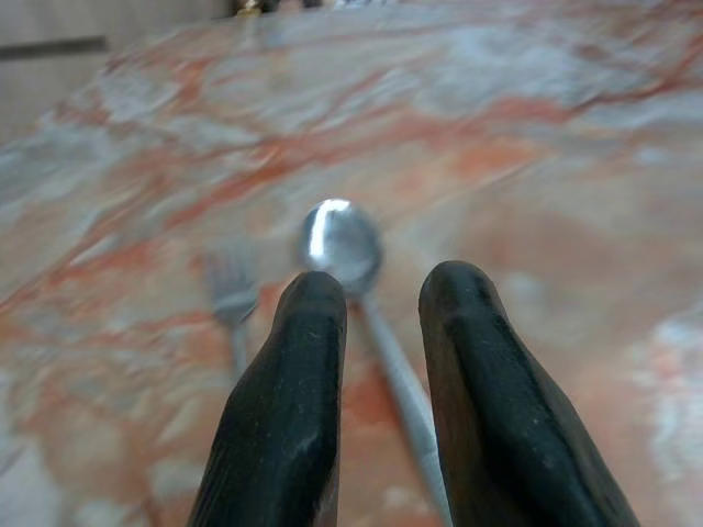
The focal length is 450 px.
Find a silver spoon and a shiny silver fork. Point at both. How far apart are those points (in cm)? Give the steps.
Silver spoon: pixel (341, 246), depth ~ 22.5 cm
Shiny silver fork: pixel (231, 277), depth ~ 24.5 cm
Gap in the image plane ~ 6.3 cm
Depth gap = 24.5 - 22.5 = 2.0 cm
Straight-line distance = sqrt(gap in the image plane**2 + depth gap**2) = sqrt(6.3**2 + 2.0**2) = 6.6 cm
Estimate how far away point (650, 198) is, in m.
0.257
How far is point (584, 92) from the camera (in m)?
0.361
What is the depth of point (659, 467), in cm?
15.3
